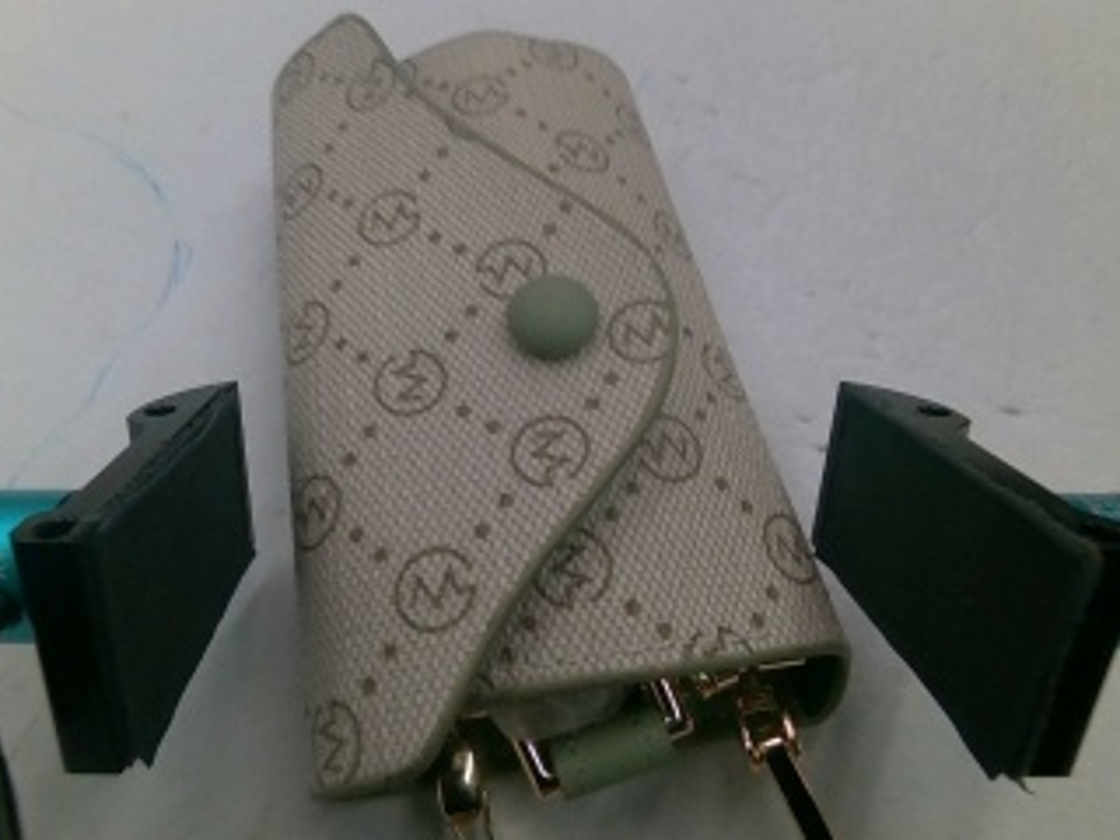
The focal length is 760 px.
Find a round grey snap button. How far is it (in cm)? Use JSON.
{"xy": [551, 309], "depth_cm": 8.3}
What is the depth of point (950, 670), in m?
0.072
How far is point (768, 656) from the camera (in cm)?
7.7
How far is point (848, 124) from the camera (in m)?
0.161
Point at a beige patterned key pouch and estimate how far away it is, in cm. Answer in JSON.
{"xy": [554, 568], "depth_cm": 7.8}
